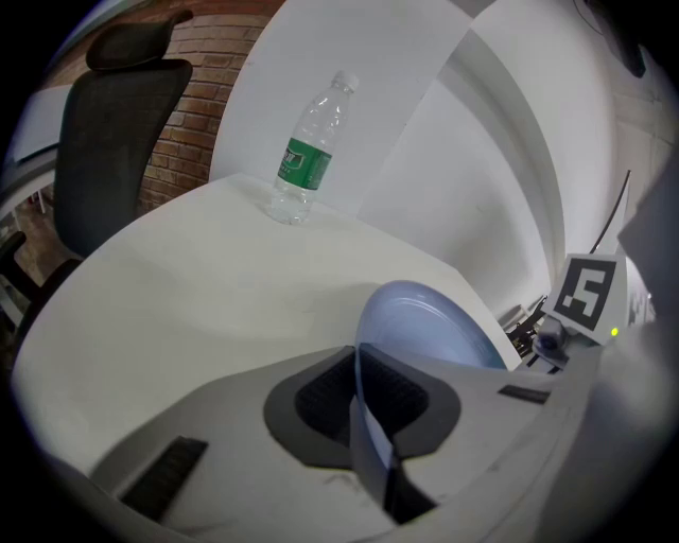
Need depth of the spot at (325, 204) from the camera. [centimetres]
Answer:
About 39.6 centimetres from the camera.
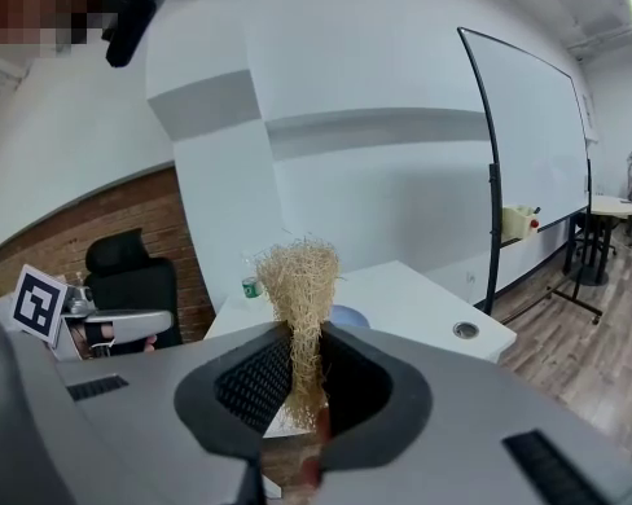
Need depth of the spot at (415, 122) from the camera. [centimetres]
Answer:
About 94.0 centimetres from the camera.
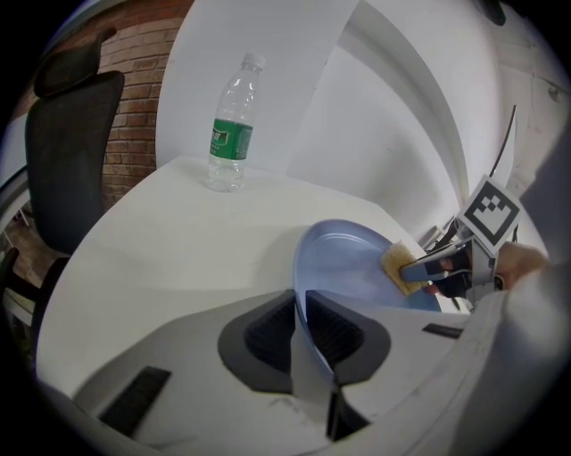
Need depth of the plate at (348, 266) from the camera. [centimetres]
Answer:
About 18.8 centimetres from the camera.
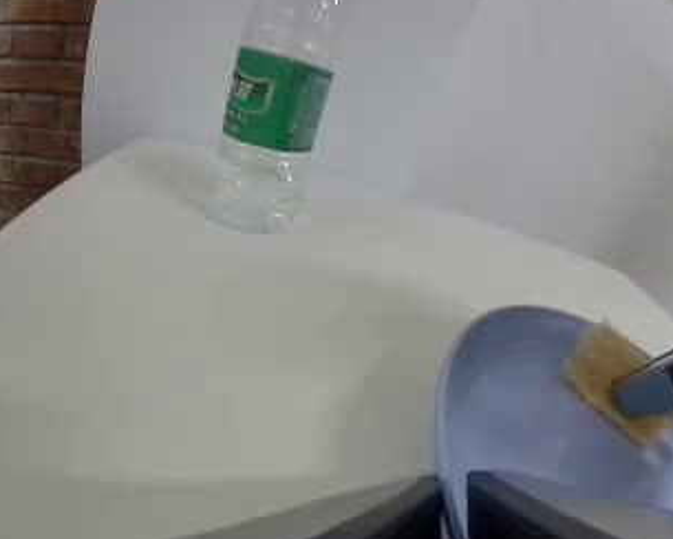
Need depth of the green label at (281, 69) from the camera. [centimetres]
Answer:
About 19.5 centimetres from the camera.
